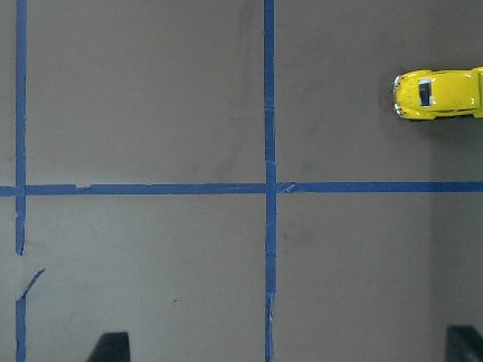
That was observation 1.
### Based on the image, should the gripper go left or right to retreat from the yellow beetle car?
Left

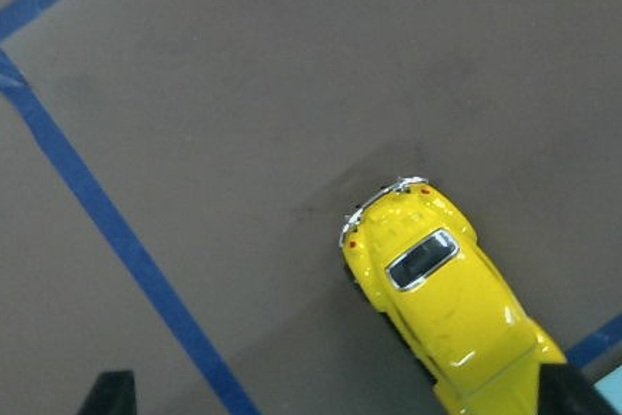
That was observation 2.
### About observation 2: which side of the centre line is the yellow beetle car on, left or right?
Right

